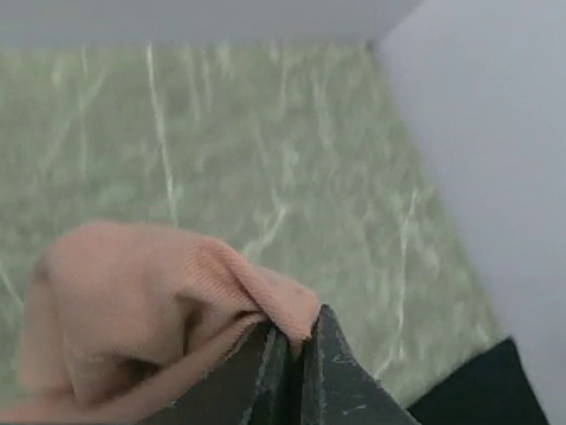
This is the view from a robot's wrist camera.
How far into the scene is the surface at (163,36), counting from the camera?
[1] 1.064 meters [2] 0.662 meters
2
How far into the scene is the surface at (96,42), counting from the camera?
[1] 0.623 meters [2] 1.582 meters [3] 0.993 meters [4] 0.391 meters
1
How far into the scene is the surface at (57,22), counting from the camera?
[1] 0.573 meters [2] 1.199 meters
1
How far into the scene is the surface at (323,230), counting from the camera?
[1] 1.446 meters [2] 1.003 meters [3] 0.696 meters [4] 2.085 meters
3
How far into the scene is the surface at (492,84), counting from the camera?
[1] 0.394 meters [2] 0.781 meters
2
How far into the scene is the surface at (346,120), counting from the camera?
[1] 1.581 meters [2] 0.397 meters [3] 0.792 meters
3
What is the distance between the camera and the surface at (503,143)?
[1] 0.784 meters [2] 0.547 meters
1
